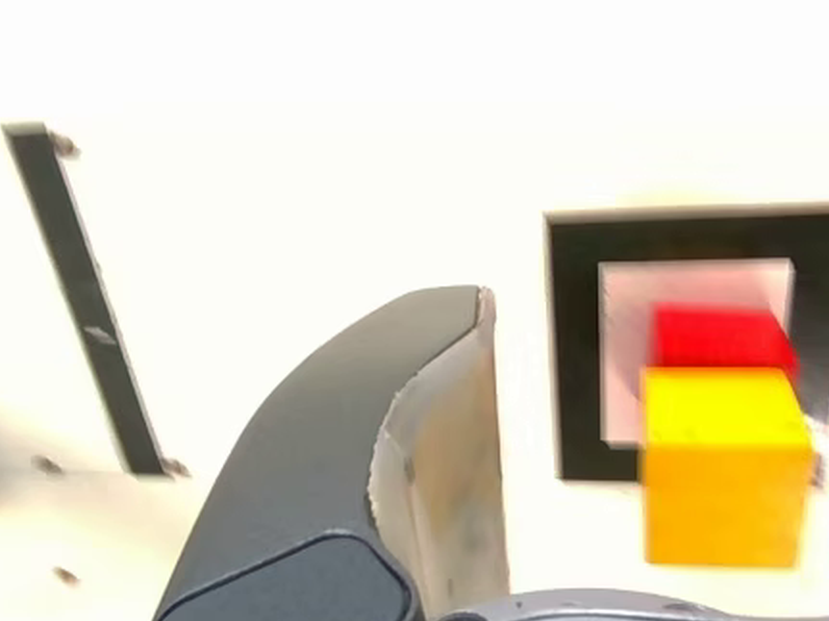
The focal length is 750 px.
**For someone standing behind the camera and facing the same way, is the thin black strip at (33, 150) to their left or right of the yellow cube at (729, 445)?**
Left.

**With y growing downward, would a filter keeping objects whose y is greater than the y of the thin black strip keep the yellow cube at (729, 445)?**
Yes.

**If air were blown at the thin black strip from the outside inward toward the photo's middle, which way would the thin black strip be pushed, right or left?**
Right.

**Suppose a robot must pull the yellow cube at (729, 445), not push it, so it ends up further off-centre in the image. Which side of the yellow cube at (729, 445) should the gripper hold, right or left?**
Right.

